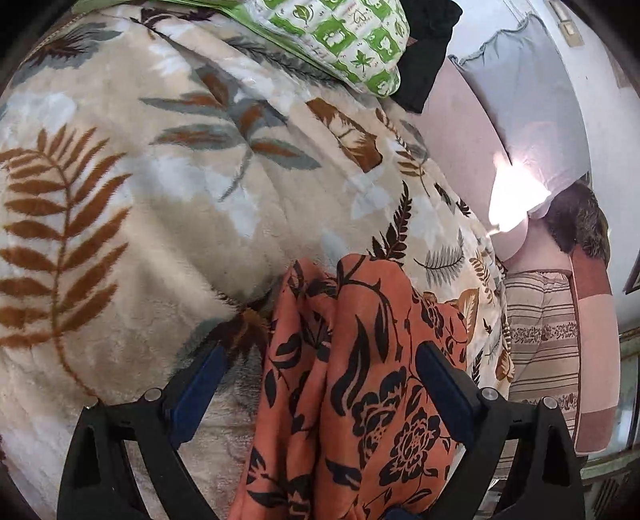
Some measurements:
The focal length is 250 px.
What distance is the spot at (200, 314) from the camera at? Round it. Say it as you would aloud. Answer: twelve centimetres
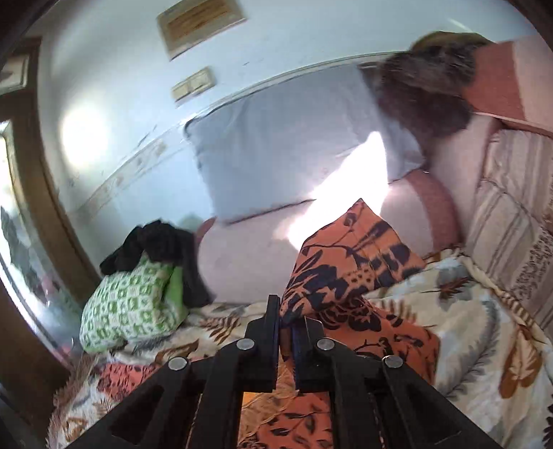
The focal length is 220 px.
What distance is the spot at (199, 330) from the camera at? Round it. Say it as you would aloud. Answer: fifty-three centimetres
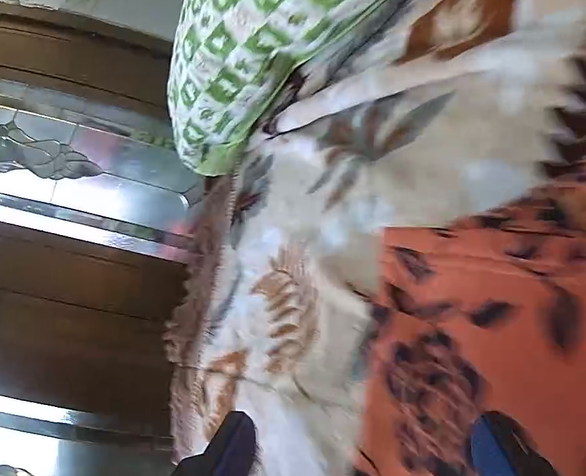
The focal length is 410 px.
What distance is the spot at (68, 311) from the camera at? Round it. Say it as you would aloud. Answer: eighty-nine centimetres
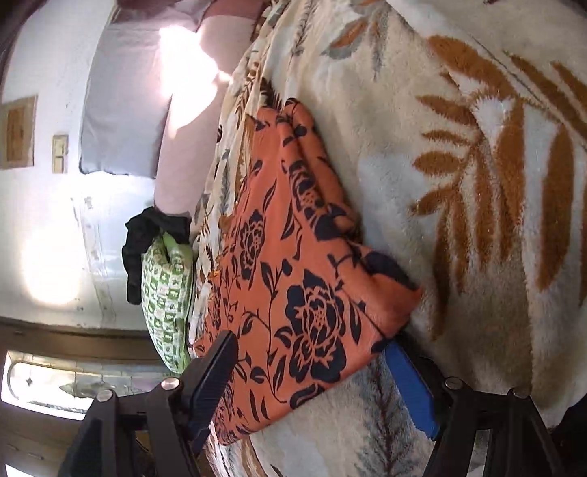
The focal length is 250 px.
What distance is the spot at (123, 419) from the camera at? Round it. Say it as you would aloud. Answer: five centimetres
